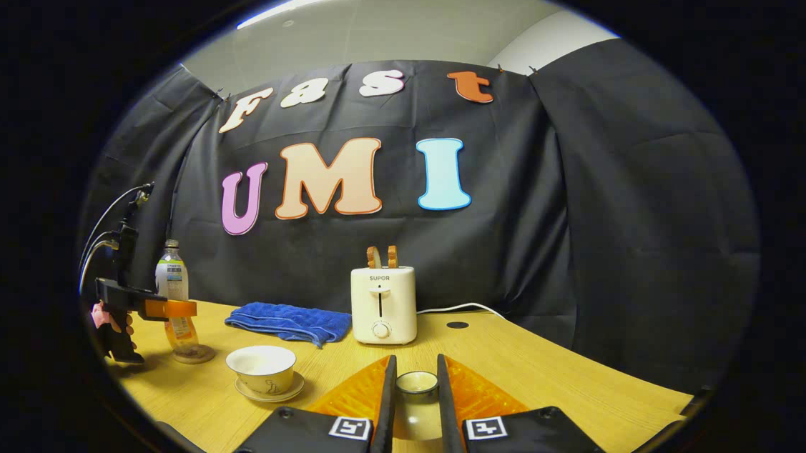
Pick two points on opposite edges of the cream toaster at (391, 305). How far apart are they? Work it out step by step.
Physical size ≈ 12.9 cm
Opposite edges: (351, 306), (415, 305)
Size in pixels = √((415 − 351)² + (306 − 305)²) = 64 px
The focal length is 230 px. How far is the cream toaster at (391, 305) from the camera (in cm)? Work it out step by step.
Depth = focal length × physical size / size in pixels = 230 × 12.9 / 64 = 46.4 cm
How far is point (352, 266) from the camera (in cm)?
74.4
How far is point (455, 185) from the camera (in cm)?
72.8
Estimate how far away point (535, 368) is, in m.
0.286
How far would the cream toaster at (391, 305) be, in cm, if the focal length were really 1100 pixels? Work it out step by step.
Depth = focal length × physical size / size in pixels = 1100 × 12.9 / 64 = 221.7 cm
